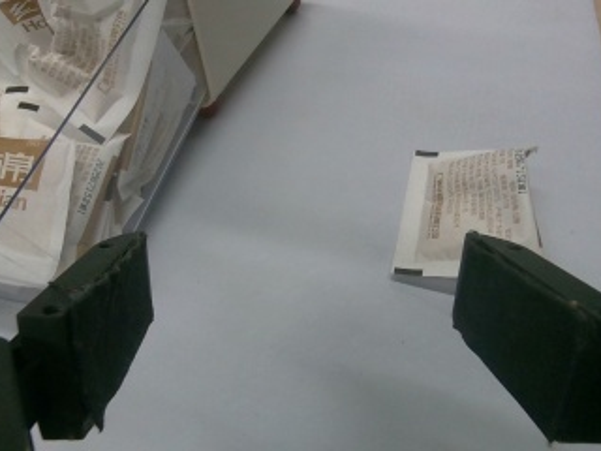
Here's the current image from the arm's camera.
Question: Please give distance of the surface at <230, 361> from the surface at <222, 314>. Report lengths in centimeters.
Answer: It's about 1.8 centimeters.

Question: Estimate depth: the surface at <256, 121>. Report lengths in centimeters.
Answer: 21.6 centimeters or so.

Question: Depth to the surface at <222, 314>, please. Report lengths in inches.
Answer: 5.9 inches from the camera.

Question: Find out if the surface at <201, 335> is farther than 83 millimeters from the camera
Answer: Yep

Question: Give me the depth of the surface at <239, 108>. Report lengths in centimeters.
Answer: That's 22.4 centimeters.

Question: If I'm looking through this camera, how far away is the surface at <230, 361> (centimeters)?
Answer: Maybe 14.0 centimeters.

